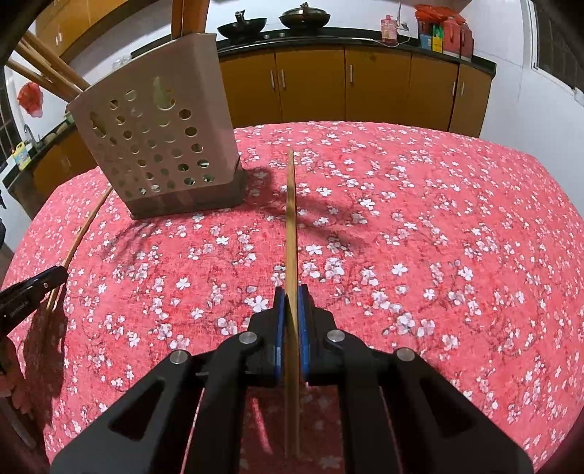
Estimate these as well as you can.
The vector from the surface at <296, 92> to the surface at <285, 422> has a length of 135.6 cm.
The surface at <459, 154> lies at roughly 23.5 cm from the camera.
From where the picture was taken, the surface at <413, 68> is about 90.9 cm away.
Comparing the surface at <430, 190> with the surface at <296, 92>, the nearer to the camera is the surface at <430, 190>.
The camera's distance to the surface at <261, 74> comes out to 99.1 cm.
